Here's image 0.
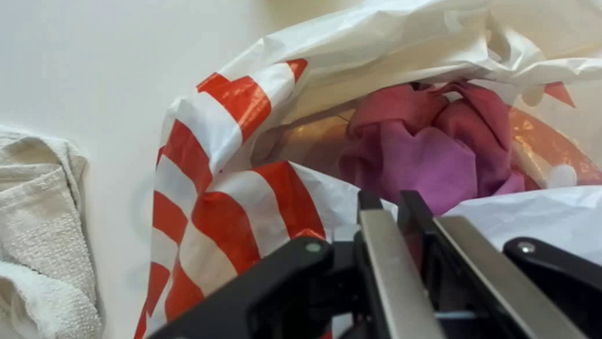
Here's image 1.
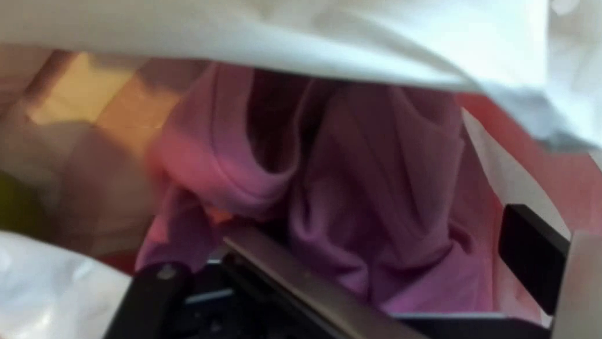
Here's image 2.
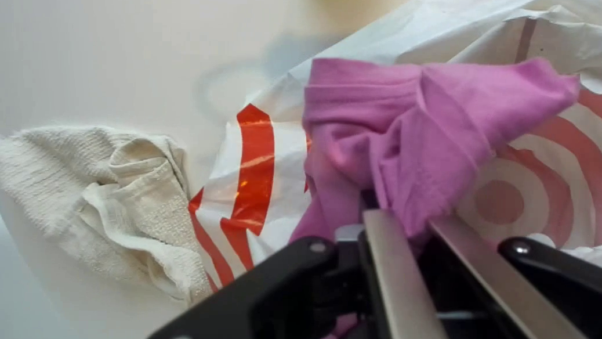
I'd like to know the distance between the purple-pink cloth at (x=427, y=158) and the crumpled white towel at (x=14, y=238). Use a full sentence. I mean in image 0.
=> The direct distance between the purple-pink cloth at (x=427, y=158) and the crumpled white towel at (x=14, y=238) works out to 13.8 in.
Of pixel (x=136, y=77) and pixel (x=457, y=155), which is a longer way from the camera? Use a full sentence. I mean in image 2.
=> Comparing how far pixel (x=136, y=77) and pixel (x=457, y=155) are from the camera, the farther is pixel (x=136, y=77).
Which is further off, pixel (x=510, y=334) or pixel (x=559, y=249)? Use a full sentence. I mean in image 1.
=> Checking pixel (x=510, y=334) against pixel (x=559, y=249), the farther from the camera turns out to be pixel (x=559, y=249).
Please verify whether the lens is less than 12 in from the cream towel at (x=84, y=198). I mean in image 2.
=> no
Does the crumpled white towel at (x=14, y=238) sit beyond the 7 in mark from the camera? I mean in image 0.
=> yes
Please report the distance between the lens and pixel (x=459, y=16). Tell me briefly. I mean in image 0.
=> Looking through the camera, pixel (x=459, y=16) is about 9.3 in away.
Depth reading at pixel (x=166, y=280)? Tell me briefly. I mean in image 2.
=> The camera is separated from pixel (x=166, y=280) by 18.9 in.
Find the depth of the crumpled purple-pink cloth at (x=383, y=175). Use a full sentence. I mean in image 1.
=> Seen from the camera, the crumpled purple-pink cloth at (x=383, y=175) lies at a depth of 5.5 in.
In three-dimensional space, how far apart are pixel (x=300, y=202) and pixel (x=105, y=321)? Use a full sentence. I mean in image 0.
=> A string stretched from pixel (x=300, y=202) to pixel (x=105, y=321) would measure 11.3 in.
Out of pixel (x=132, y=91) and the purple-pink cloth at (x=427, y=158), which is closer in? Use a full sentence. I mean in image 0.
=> Comparing pixel (x=132, y=91) with the purple-pink cloth at (x=427, y=158), the nearer to the camera is the purple-pink cloth at (x=427, y=158).
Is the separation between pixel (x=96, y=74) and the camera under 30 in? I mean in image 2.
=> yes
